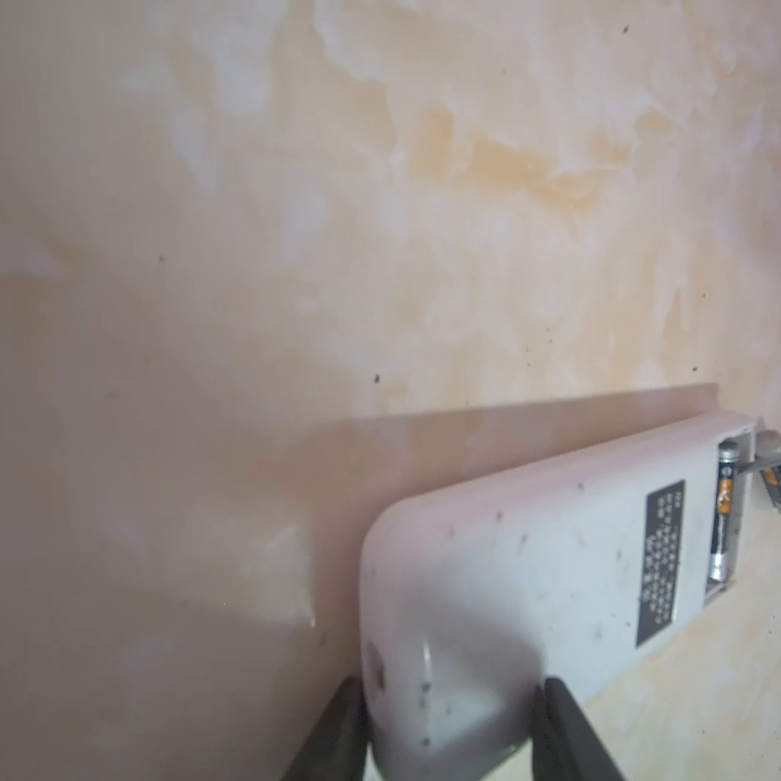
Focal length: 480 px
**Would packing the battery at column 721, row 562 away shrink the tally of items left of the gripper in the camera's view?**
no

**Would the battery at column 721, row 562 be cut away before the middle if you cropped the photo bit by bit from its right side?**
yes

